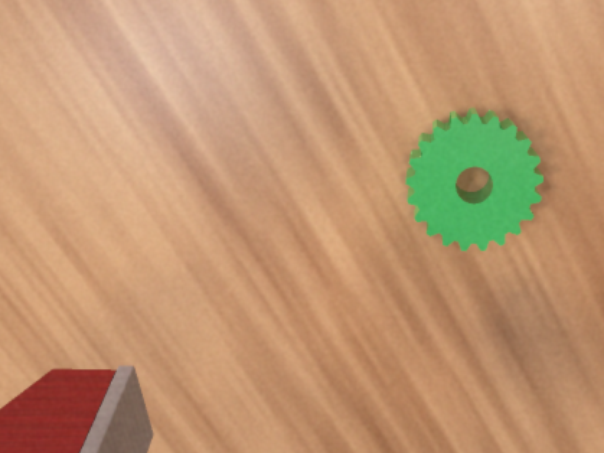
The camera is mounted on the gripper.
how far in front of the tool tip is the gear, along the approach
Roughly is fine.
=> 76 mm
Looking at the image, is the gear situated on the gripper's left or right?
=> Right
Estimate how far from the lens the point at 472,215 is. Roughly is fine.
=> 174 mm
lateral offset of the point at 472,215 from the gripper fingers? Roughly is fine.
=> Right 18 mm
Along the approach direction, how far must the gripper still advance to reach the point at 418,214? Roughly is fine.
=> 75 mm
